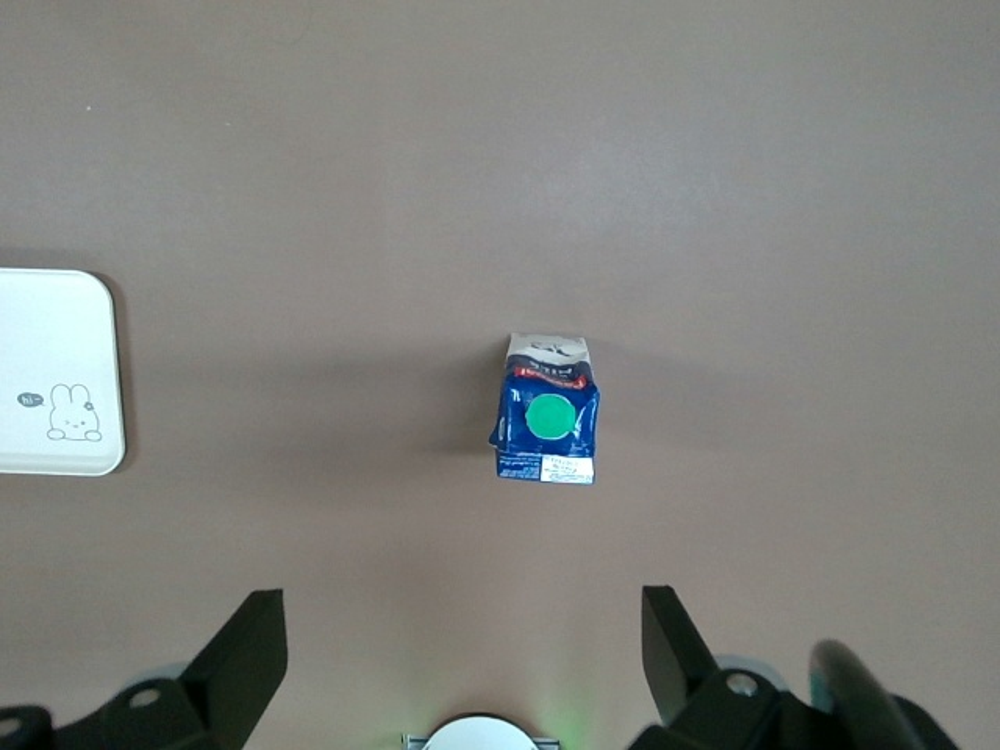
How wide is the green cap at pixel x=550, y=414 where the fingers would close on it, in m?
about 0.035 metres
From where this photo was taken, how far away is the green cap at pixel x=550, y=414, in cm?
about 42.7 centimetres
